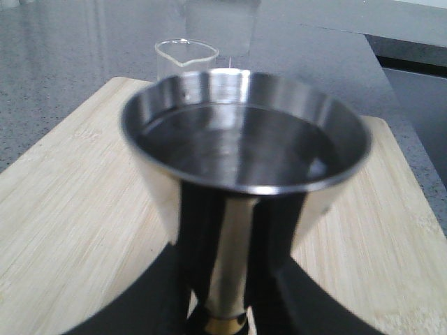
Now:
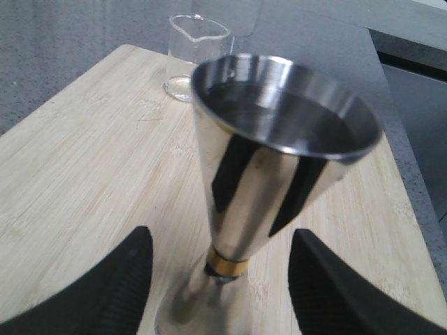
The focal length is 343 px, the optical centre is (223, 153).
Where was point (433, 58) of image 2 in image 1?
[435, 57]
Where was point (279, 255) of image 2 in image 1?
hidden
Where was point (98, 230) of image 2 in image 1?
[88, 283]
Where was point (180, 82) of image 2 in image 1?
hidden
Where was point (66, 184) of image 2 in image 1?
[53, 233]
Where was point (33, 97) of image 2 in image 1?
[22, 141]
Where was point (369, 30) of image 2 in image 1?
[366, 35]
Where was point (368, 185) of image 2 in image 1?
[385, 199]
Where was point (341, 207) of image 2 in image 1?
[358, 227]
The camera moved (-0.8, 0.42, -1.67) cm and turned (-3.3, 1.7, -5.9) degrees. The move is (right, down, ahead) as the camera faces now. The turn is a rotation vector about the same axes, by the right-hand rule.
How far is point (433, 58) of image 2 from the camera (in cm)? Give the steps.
Same point in image 1: (435, 57)
Lens distortion: small
With the camera's turn undone = (435, 57) rotated by (3.3, -1.7, 5.9) degrees = (434, 59)
Disparity in x = 434 - 433 = 1 px, too small to triangulate
Estimated depth: about 72.2 cm
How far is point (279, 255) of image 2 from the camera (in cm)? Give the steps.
Same point in image 1: hidden, so can't triangulate
Estimated depth: about 18.9 cm
